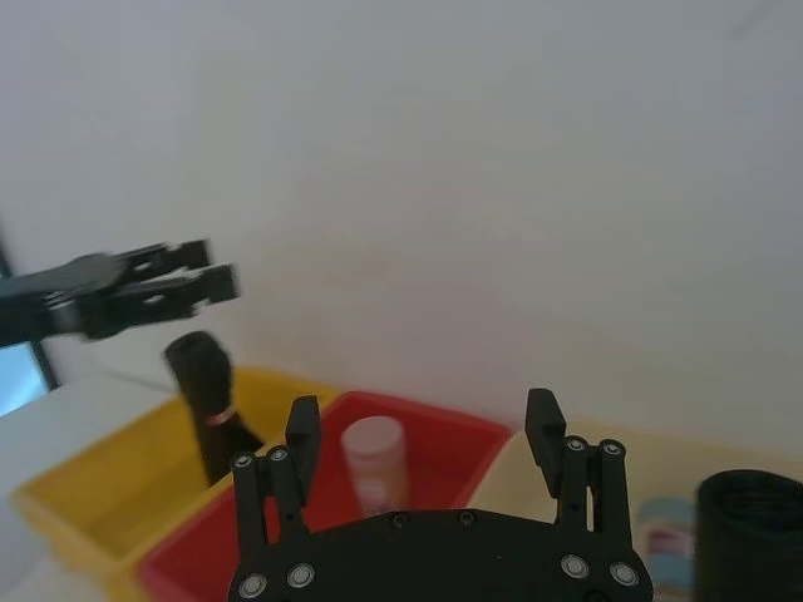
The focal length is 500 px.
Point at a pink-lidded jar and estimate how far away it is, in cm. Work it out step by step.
Pixel: (374, 448)
Edges: (349, 470), (406, 459)
Size in pixels = sqrt((406 - 349)^2 + (470 - 459)^2) = 58 px
True size ≈ 4.7 cm
Distance = focal length * true size / size in pixels = 500 * 4.7 / 58 = 40.5 cm
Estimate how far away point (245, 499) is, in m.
0.14
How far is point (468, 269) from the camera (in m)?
0.40
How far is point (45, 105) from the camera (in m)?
0.62
